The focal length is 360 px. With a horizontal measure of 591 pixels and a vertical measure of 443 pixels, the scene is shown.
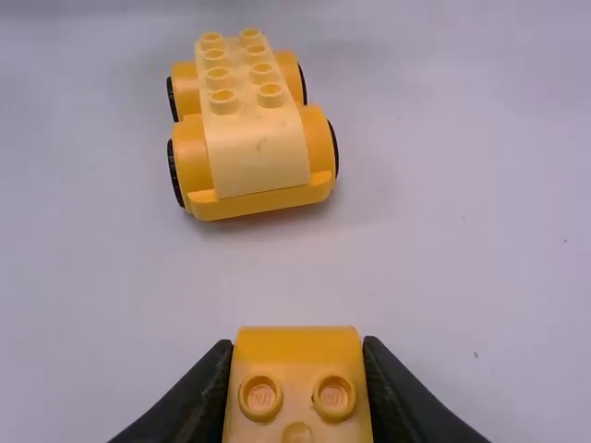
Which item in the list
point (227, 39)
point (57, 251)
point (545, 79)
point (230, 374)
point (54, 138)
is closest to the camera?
point (230, 374)

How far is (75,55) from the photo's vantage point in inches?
9.39

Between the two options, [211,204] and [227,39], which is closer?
[211,204]

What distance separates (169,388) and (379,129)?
14.8cm

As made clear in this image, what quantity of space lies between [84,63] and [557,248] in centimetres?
27.9

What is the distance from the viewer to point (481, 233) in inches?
5.53

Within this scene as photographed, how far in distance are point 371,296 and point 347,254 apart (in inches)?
0.74

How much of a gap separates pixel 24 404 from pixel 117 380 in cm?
2.5

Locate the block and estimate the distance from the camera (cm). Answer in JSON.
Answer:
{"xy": [297, 389], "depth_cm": 8.1}

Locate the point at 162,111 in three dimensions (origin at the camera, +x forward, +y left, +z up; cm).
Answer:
(19.6, 7.3, 6.2)

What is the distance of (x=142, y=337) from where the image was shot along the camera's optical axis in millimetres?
114

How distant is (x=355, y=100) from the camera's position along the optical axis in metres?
0.202

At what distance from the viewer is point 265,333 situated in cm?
9.3

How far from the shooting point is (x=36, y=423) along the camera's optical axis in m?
0.098

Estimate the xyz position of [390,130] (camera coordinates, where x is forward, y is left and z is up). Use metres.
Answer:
(0.184, -0.047, 0.048)

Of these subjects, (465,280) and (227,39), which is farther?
(227,39)

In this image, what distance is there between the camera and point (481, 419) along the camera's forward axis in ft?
0.323

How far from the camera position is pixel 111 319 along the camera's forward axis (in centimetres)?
11.8
